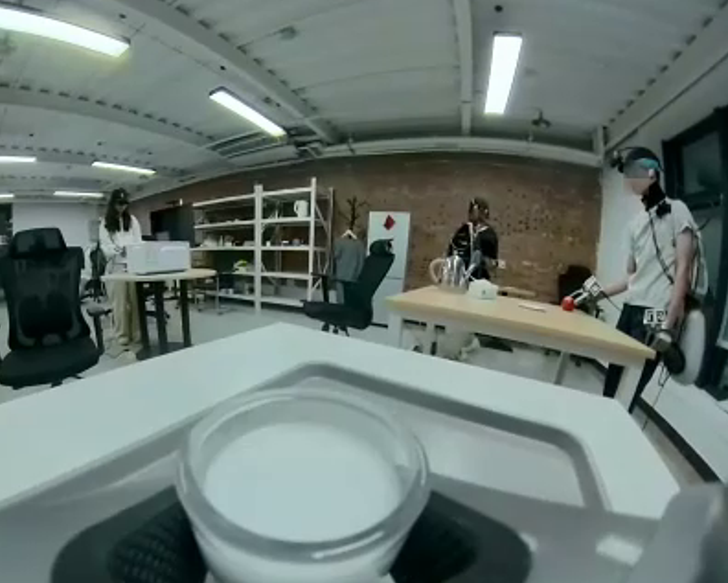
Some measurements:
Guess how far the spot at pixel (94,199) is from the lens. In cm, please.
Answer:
approx. 427.7 cm
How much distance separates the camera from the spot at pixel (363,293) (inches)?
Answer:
approx. 92.1 in
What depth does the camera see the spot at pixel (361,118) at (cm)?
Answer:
approx. 359.9 cm
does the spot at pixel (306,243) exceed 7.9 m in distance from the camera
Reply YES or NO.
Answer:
NO
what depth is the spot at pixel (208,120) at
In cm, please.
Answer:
approx. 324.4 cm
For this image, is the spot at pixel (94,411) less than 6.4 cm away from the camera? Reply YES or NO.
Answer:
NO
